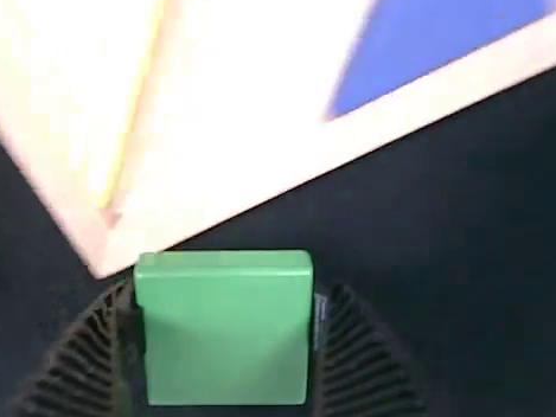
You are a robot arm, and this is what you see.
Figure out whether pixel (445, 230) or pixel (268, 11) is nearer the camera. Tell me briefly. Depth-wise, of pixel (268, 11) and pixel (445, 230), the nearer is pixel (268, 11).
Distance between pixel (104, 238) and pixel (541, 123) please
Tell me briefly. The 3D distance between pixel (104, 238) and pixel (541, 123) comes to 105 millimetres.
Estimate the camera's range to pixel (366, 143). Tell me briefly. In this image, the depth of pixel (366, 143) is roughly 123 millimetres.
Please tell me the depth of pixel (395, 232) as seen from the camera. Tell me briefly. The z-distance from the camera to pixel (395, 232) is 136 millimetres.
Compute the depth of pixel (485, 167) in camera coordinates. Tell me briefly. Measured from the camera, pixel (485, 167) is 131 millimetres away.
Camera distance of pixel (541, 123)? Tell me briefly. The camera is separated from pixel (541, 123) by 128 millimetres.
Distance from pixel (366, 143) to pixel (395, 232)? Tell me briefly. Pixel (395, 232) and pixel (366, 143) are 26 millimetres apart.
